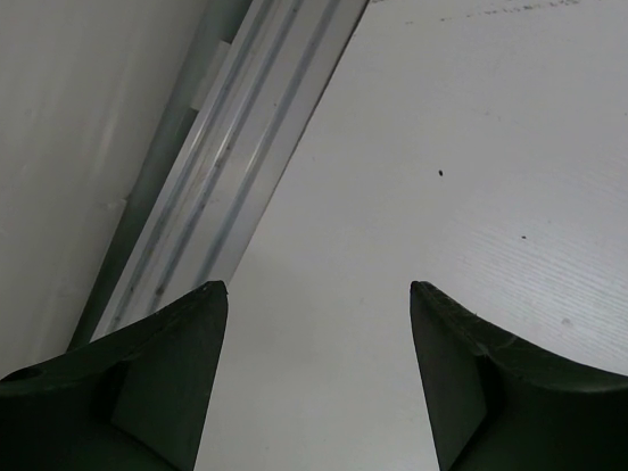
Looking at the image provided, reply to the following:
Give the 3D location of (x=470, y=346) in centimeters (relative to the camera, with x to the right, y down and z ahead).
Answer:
(3.1, 2.2, 8.6)

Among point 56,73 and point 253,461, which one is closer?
point 56,73

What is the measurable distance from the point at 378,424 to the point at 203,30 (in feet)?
1.32

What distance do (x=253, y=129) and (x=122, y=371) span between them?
335mm

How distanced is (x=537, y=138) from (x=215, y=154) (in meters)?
0.27

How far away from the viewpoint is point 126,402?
0.08 metres

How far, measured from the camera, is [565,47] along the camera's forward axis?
342mm

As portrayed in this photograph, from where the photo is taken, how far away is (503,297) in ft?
1.10

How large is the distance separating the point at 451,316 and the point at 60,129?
0.32 metres

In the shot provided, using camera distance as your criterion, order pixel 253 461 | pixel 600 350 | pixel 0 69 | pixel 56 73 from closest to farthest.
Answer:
pixel 0 69, pixel 56 73, pixel 600 350, pixel 253 461

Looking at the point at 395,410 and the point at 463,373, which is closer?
the point at 463,373

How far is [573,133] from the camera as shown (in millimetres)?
336

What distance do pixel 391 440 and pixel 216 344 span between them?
249mm

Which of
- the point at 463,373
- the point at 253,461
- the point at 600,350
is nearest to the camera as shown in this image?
the point at 463,373

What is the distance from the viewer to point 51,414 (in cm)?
5.9

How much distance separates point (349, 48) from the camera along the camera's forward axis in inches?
14.48

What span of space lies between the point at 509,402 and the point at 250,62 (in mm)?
392

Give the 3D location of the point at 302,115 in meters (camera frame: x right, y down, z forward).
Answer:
(-0.010, -0.102, 0.380)

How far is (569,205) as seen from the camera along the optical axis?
0.33 metres

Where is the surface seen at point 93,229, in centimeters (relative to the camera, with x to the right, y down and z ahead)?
(-20.3, -0.6, 41.8)

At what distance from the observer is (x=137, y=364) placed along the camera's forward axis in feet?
0.28

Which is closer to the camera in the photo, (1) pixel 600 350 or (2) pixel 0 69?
(2) pixel 0 69

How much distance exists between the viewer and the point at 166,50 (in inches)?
16.24
